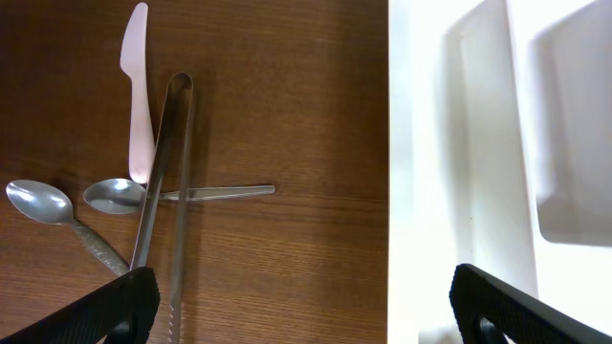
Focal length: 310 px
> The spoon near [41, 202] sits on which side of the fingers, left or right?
I'd say left.
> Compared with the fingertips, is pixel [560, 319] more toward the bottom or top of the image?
Pixel [560, 319] is closer to the bottom edge than the fingertips.
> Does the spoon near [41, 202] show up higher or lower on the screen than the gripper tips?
The spoon near [41, 202] is higher in the image.
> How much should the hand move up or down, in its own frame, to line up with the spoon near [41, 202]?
It's 1.8 inches down in the gripper's frame.
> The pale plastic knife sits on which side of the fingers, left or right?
I'd say left.
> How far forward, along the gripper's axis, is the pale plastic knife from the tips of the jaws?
It's 8.5 inches.
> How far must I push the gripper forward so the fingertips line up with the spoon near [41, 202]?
About 4.8 inches, forward only.
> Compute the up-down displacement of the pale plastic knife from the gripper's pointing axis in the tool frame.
Target offset 1.5 inches up.
